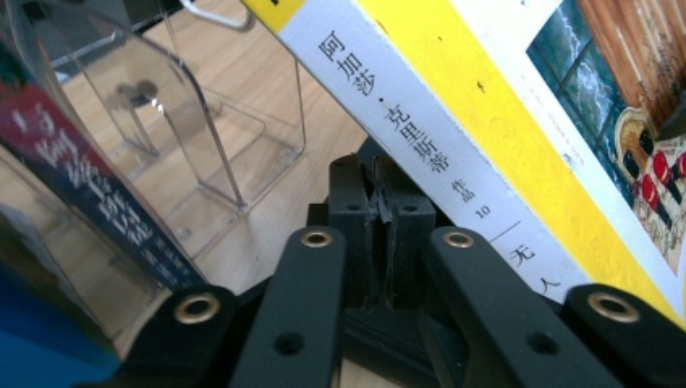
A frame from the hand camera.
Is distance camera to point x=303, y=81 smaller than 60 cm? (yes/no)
Yes
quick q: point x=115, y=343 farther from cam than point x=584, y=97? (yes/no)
Yes
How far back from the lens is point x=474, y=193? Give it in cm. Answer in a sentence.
The camera is 8.7 cm from point x=474, y=193.
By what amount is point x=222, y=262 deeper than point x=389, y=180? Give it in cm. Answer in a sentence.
It's 14.1 cm deeper.
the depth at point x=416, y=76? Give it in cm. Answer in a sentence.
The camera is 8.5 cm from point x=416, y=76.
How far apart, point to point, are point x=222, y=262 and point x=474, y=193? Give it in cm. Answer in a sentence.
I get 19.7 cm.
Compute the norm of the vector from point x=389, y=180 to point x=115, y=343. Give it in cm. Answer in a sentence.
That's roughly 20.3 cm.
